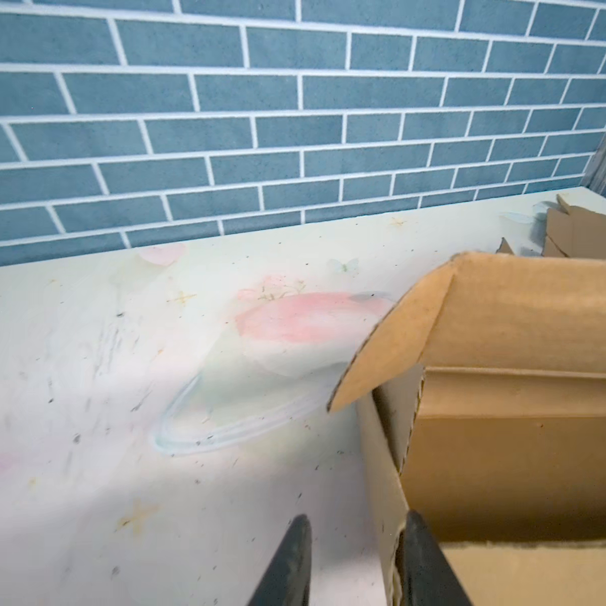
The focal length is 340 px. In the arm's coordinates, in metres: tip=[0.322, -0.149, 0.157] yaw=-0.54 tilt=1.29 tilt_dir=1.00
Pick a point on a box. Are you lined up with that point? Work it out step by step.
Box: pixel (547, 430)
Going straight down, the gripper lands: below the picture
Offset right in the picture ≈ 0.171 m
Offset up in the picture ≈ 0.113 m
Picture right, in the arm's axes = (cos(yaw), sin(yaw)) = (cos(-0.54), sin(-0.54)) = (0.858, -0.514)
Picture up, in the arm's axes = (-sin(yaw), cos(yaw)) = (0.514, 0.858)
Move = offset right * picture right + offset up * picture up = 0.171 * (0.858, -0.514) + 0.113 * (0.514, 0.858) = (0.205, 0.009) m
New position = tip + move = (0.322, -0.149) + (0.205, 0.009) = (0.527, -0.140) m
Distance to move = sqrt(0.205^2 + 0.009^2) = 0.205 m
Lined up (within 0.02 m)? 0.205 >= 0.02, so no
